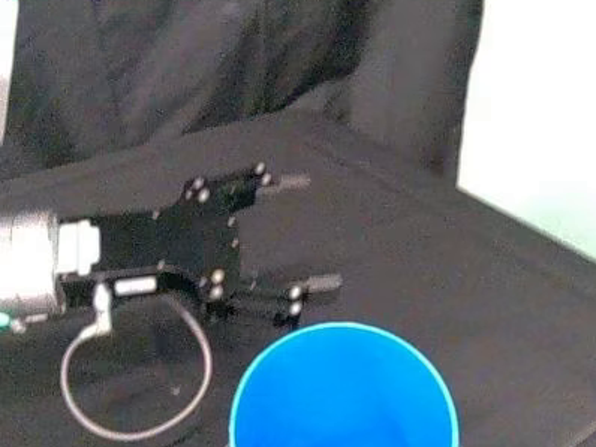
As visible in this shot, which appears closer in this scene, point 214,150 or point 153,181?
point 153,181

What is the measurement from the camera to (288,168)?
682mm

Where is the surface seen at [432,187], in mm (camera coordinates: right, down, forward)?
(141, -37, 625)

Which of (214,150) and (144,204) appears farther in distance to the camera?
(214,150)

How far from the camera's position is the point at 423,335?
43.1 cm

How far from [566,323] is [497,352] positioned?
0.065 meters

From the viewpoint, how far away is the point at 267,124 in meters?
0.796

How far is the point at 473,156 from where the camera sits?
3.200 ft

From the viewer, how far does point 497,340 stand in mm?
424

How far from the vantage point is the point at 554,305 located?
1.482 feet

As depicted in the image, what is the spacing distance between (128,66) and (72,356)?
402 millimetres

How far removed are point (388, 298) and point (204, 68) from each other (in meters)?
0.419

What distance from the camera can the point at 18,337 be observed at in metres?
0.451

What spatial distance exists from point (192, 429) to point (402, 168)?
15.82 inches

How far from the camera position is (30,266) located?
0.297 m

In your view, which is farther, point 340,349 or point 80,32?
point 80,32

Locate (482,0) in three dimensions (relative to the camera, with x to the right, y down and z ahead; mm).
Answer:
(233, -281, 763)
